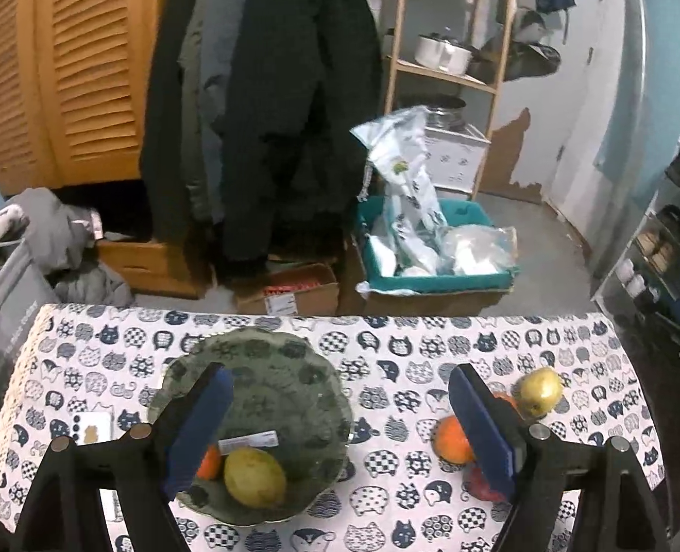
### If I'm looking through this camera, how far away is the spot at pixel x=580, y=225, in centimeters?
149.0 cm

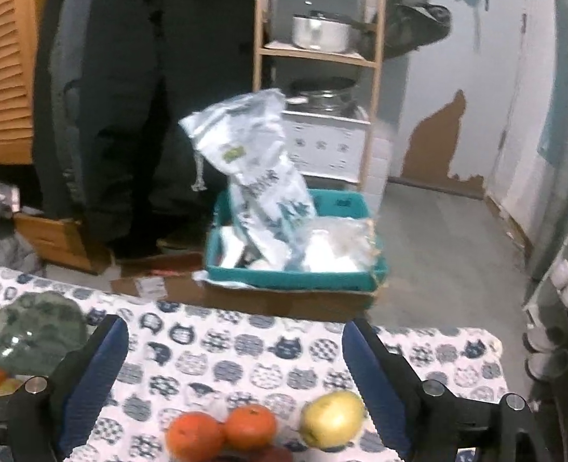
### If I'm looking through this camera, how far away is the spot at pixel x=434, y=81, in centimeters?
135.8 cm

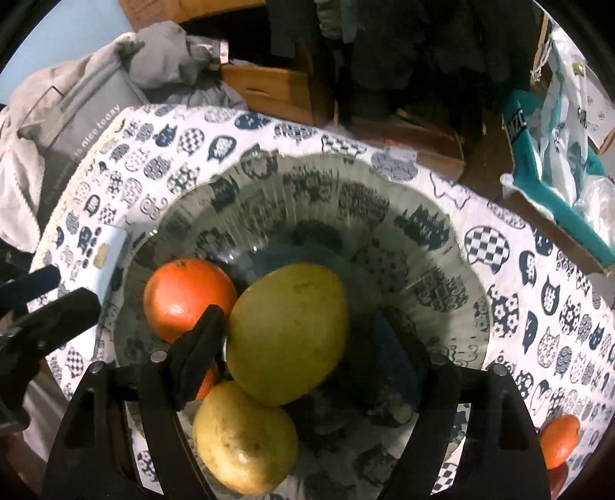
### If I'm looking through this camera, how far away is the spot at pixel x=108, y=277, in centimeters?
19.9 cm

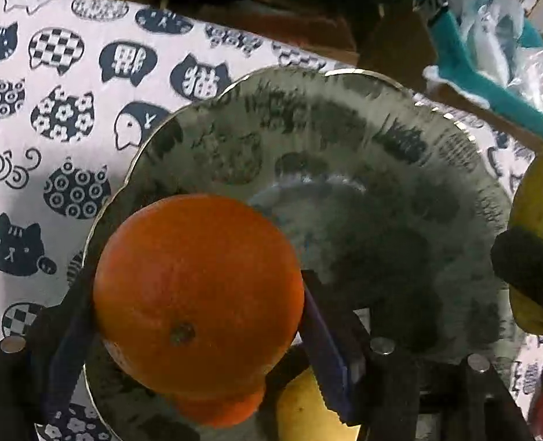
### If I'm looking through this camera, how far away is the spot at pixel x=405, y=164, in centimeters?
24.6 cm

